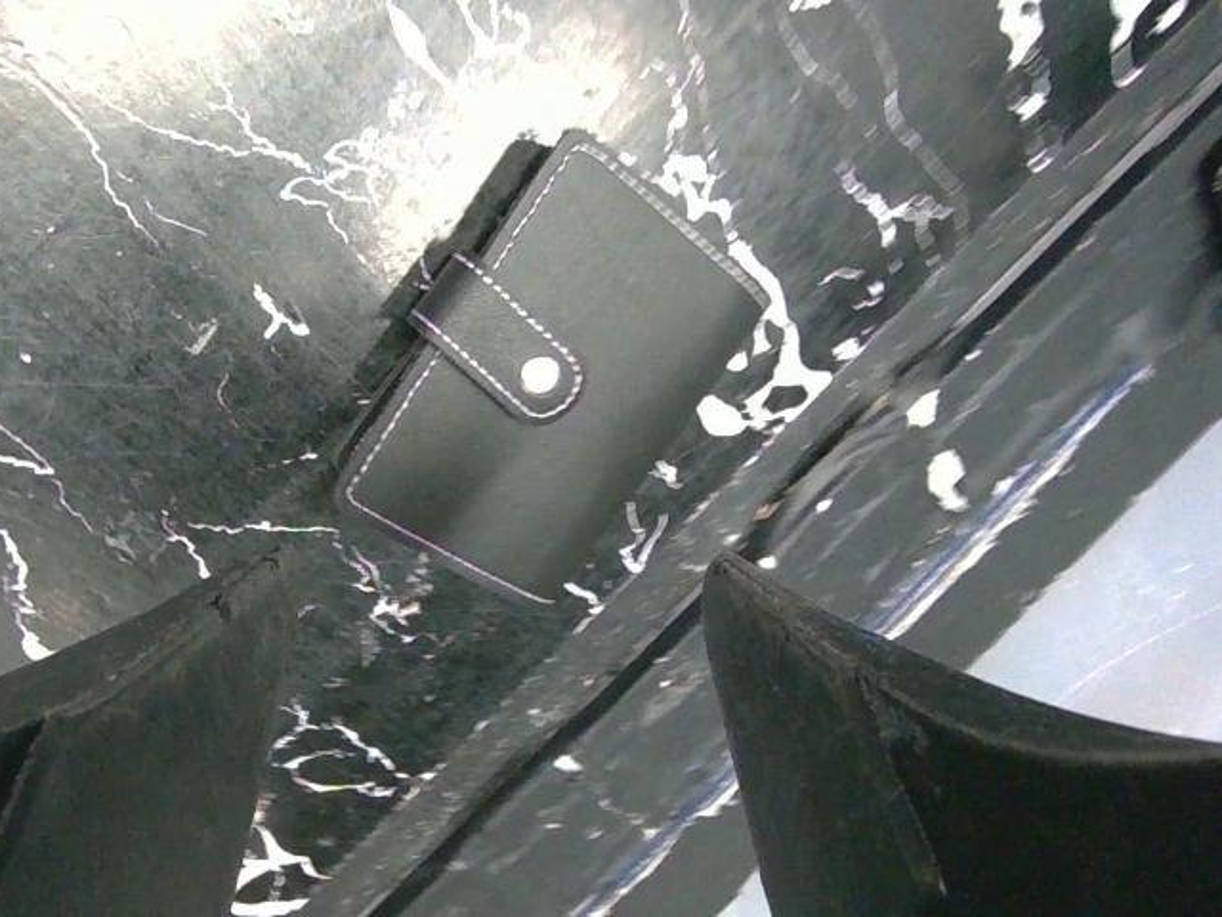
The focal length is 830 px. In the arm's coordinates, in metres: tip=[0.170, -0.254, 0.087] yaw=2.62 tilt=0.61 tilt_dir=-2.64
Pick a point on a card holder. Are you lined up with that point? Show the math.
Card holder: at (583, 325)
Spot straight below the gripper: (419, 461)
Offset right in the picture ≈ 0.042 m
Offset up in the picture ≈ 0.030 m
Picture right, in the arm's axes = (cos(yaw), sin(yaw)) = (cos(2.62), sin(2.62)) = (-0.867, 0.498)
Picture up, in the arm's axes = (-sin(yaw), cos(yaw)) = (-0.498, -0.867)
Move = offset right × picture right + offset up × picture up = 0.042 × (-0.867, 0.498) + 0.030 × (-0.498, -0.867) = (-0.051, -0.005) m
Target = tip + move = (0.170, -0.254) + (-0.051, -0.005) = (0.119, -0.259) m
Length of the move = √((-0.051)² + (-0.005)²) = 0.051 m
Lined up (within 0.02 m)? 0.051 ≥ 0.02, so no
